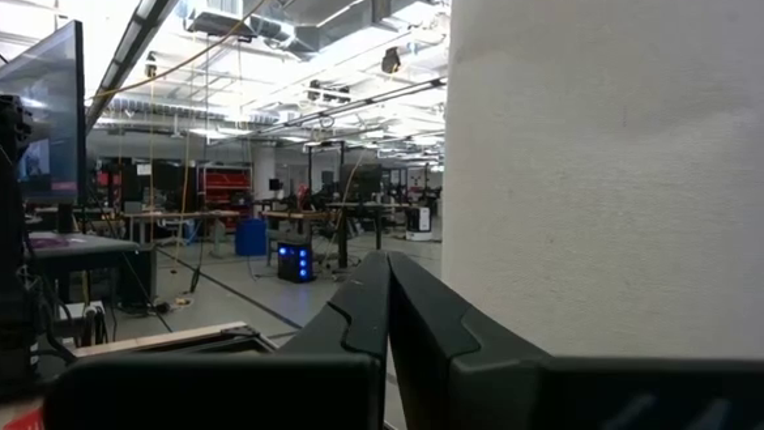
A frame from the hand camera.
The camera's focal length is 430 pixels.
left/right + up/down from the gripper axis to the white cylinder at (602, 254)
0.086 meters to the right and 0.020 meters down
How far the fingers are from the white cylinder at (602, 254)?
0.100 meters
